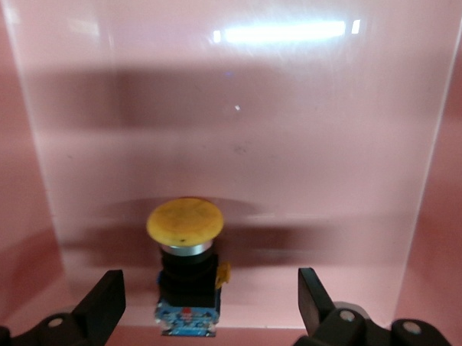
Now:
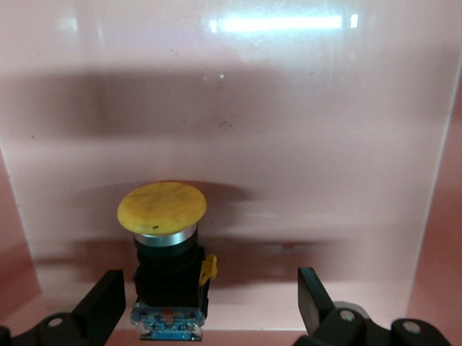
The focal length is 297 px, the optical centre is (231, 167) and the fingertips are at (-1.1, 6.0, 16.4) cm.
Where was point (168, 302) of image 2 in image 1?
[187, 303]
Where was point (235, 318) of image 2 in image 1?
[243, 316]
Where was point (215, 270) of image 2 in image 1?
[229, 276]
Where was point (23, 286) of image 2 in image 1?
[49, 267]
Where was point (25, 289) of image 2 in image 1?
[51, 271]
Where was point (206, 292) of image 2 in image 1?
[219, 294]
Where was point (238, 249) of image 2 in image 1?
[247, 254]
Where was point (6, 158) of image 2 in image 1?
[38, 147]
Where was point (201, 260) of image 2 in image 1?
[216, 266]
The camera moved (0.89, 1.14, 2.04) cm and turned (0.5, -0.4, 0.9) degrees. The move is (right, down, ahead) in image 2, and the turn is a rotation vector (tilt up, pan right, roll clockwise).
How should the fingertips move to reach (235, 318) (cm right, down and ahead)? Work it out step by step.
Same point in image 1: (243, 316)
Lens distortion: small
With the camera's turn undone = (243, 316) rotated by (-0.5, 0.4, -0.9) degrees = (248, 319)
Shift in x = 248 - 235 = 13 px
Pixels from centre = 248 - 231 = 17 px
Depth = (focal length * move right - pixels from centre * move ahead) / shift = (297 * 0.89 - 17 * 2.04) / 13 = (264.33 - 34.68) / 13 = 229.65 / 13 = 17.7 cm
Right of the camera = (x - centre x) * depth / focal length = (235 - 231) * 17.7 / 297 = 0.2 cm
Down from the camera = (y - centre y) * depth / focal length = (318 - 167) * 17.7 / 297 = 9.0 cm
From the fingertips = (right, down, depth) - fingertips = (0.2, 9.0, 17.7) - (-1.1, 6.0, 16.4) = (1.3, 3.0, 1.3) cm
Is that point where the fingertips would close? no
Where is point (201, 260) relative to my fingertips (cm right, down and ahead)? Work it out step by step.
Same point in image 1: (216, 266)
Lens distortion: small
With the camera's turn undone = (216, 266) rotated by (-0.5, 0.4, -0.9) degrees = (220, 269)
Shift in x = 220 - 201 = 19 px
Pixels from centre = 220 - 231 = -11 px
Depth = (focal length * move right - pixels from centre * move ahead) / shift = (297 * 0.89 - (-11) * 2.04) / 19 = (264.33 - (-22.44)) / 19 = 286.77 / 19 = 15.1 cm
Right of the camera = (x - centre x) * depth / focal length = (201 - 231) * 15.1 / 297 = -1.5 cm
Down from the camera = (y - centre y) * depth / focal length = (260 - 167) * 15.1 / 297 = 4.7 cm
From the fingertips = (right, down, depth) - fingertips = (-1.5, 4.7, 15.1) - (-1.1, 6.0, 16.4) = (-0.4, -1.3, -1.3) cm
Is that point where the fingertips would close? maybe
